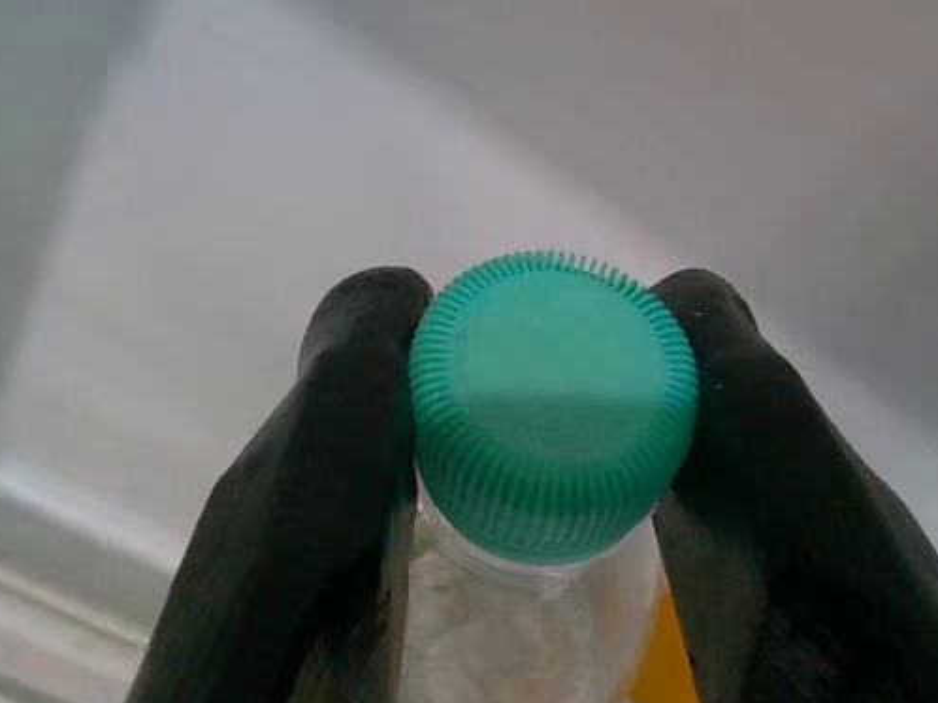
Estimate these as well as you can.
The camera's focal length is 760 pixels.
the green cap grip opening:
1.1 inches
